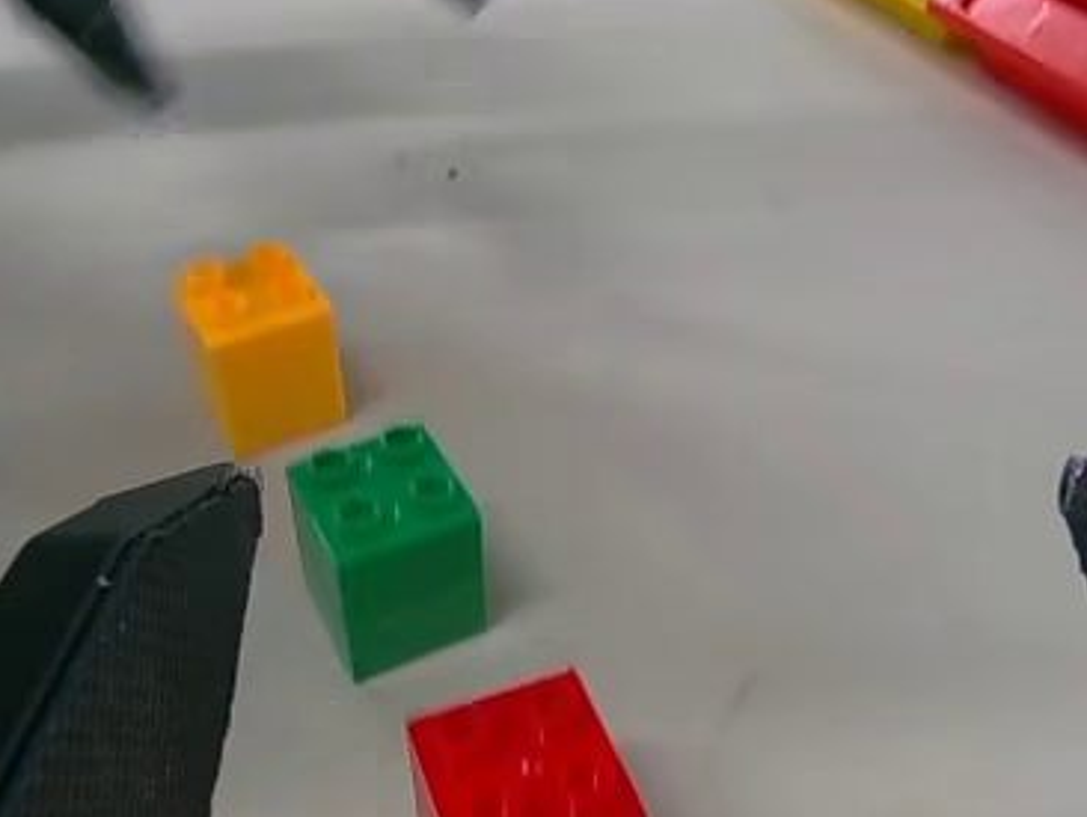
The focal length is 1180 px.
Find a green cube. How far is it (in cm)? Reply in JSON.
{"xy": [384, 512], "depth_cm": 22.8}
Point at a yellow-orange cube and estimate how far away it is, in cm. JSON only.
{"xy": [259, 319], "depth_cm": 26.9}
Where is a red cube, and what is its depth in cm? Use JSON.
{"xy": [530, 815], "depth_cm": 18.1}
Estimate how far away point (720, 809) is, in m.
0.218
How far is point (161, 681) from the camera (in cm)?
7.7
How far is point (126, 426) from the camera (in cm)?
29.3
